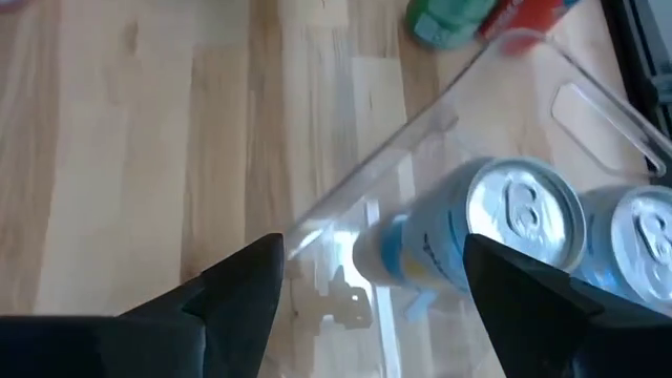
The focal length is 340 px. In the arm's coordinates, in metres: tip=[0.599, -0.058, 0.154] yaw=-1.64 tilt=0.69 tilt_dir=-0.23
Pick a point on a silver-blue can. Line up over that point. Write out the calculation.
Silver-blue can: at (505, 198)
Spot straight below the gripper: (327, 278)
Error right in the picture ≈ 0.063 m
Error up in the picture ≈ 0.024 m
Picture right, in the arm's axes = (cos(yaw), sin(yaw)) = (cos(-1.64), sin(-1.64)) = (-0.069, -0.998)
Picture up, in the arm's axes = (-sin(yaw), cos(yaw)) = (0.998, -0.069)
Move = error right · picture right + error up · picture up = 0.063 · (-0.069, -0.998) + 0.024 · (0.998, -0.069) = (0.020, -0.065) m
Goal = tip + move = (0.599, -0.058) + (0.020, -0.065) = (0.619, -0.123) m
Length of the move = √(0.020² + (-0.065)²) = 0.068 m
Already lined up (within 0.02 m)? 0.068 ≥ 0.02, so no
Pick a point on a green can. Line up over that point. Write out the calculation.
Green can: at (444, 21)
Spot straight below the gripper: (327, 278)
Error right in the picture ≈ 0.087 m
Error up in the picture ≈ 0.197 m
Picture right, in the arm's axes = (cos(yaw), sin(yaw)) = (cos(-1.64), sin(-1.64)) = (-0.069, -0.998)
Picture up, in the arm's axes = (-sin(yaw), cos(yaw)) = (0.998, -0.069)
Move = error right · picture right + error up · picture up = 0.087 · (-0.069, -0.998) + 0.197 · (0.998, -0.069) = (0.191, -0.100) m
Goal = tip + move = (0.599, -0.058) + (0.191, -0.100) = (0.790, -0.158) m
Length of the move = √(0.191² + (-0.100)²) = 0.216 m
Already lined up (within 0.02 m)? 0.216 ≥ 0.02, so no
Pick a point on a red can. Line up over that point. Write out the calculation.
Red can: at (532, 15)
Spot straight below the gripper: (327, 278)
Error right in the picture ≈ 0.155 m
Error up in the picture ≈ 0.200 m
Picture right, in the arm's axes = (cos(yaw), sin(yaw)) = (cos(-1.64), sin(-1.64)) = (-0.069, -0.998)
Picture up, in the arm's axes = (-sin(yaw), cos(yaw)) = (0.998, -0.069)
Move = error right · picture right + error up · picture up = 0.155 · (-0.069, -0.998) + 0.200 · (0.998, -0.069) = (0.189, -0.168) m
Goal = tip + move = (0.599, -0.058) + (0.189, -0.168) = (0.788, -0.226) m
Length of the move = √(0.189² + (-0.168)²) = 0.253 m
Already lined up (within 0.02 m)? 0.253 ≥ 0.02, so no
